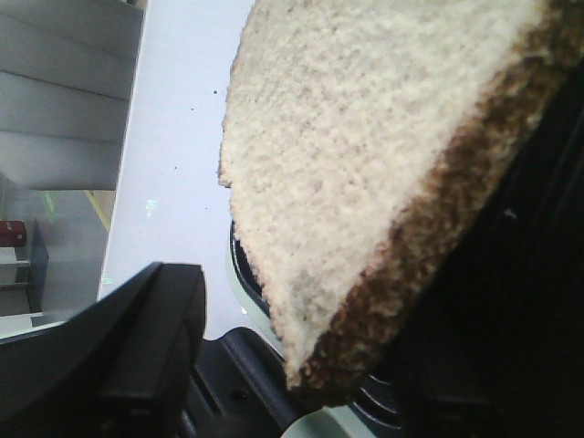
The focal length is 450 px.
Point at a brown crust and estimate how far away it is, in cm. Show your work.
Location: (467, 172)
Edges: (425, 186), (474, 220)
Size in the image = sqrt((474 - 425)^2 + (220 - 186)^2) = 60 px
True size ≈ 1.1 cm
Depth = focal length * true size / size in the image = 450 * 1.1 / 60 = 8.3 cm
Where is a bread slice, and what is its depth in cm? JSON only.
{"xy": [380, 116], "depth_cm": 9.3}
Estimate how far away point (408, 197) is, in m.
0.078
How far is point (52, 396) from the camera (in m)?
0.065
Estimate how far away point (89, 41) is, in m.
1.089
